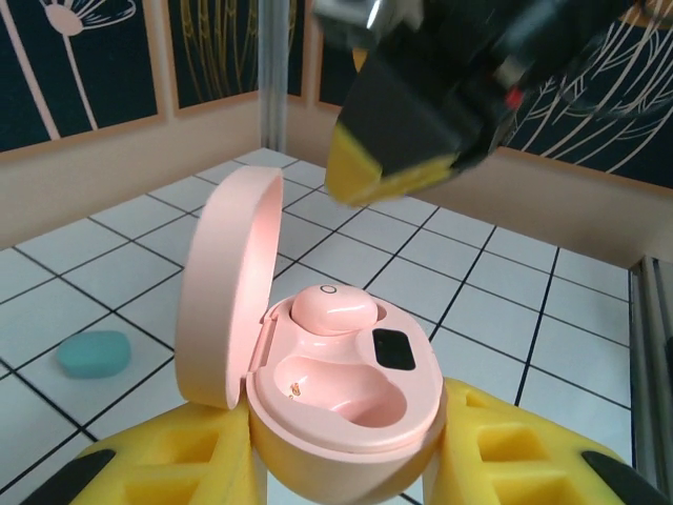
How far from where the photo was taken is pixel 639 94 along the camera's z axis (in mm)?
575

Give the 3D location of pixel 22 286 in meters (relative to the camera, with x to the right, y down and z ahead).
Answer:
(-0.350, 0.036, 0.462)

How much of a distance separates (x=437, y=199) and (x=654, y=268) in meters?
0.362

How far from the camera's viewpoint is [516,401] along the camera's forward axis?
398 mm

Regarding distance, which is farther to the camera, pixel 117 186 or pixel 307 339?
pixel 117 186

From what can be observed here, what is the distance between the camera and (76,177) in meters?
0.575

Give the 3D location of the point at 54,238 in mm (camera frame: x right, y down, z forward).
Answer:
(-369, -22, 543)

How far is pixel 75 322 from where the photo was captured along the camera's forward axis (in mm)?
427

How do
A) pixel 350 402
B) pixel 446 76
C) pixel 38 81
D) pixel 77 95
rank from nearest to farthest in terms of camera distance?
pixel 350 402
pixel 446 76
pixel 38 81
pixel 77 95

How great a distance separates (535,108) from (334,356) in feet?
2.264

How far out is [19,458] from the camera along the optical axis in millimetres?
310

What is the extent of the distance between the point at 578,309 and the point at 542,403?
0.602 ft

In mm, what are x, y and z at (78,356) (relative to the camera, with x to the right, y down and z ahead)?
(-227, 90, 365)

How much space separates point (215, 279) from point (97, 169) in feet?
2.102

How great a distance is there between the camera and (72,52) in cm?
51.6

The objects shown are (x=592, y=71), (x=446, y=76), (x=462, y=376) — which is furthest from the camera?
(x=592, y=71)

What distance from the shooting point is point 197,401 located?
6.9 cm

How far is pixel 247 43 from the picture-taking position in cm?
77.1

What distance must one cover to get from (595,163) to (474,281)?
0.292m

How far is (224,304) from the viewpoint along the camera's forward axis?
6.0 centimetres

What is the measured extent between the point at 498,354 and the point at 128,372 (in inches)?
14.72

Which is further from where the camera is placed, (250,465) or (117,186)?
(117,186)

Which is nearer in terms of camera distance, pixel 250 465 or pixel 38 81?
pixel 250 465
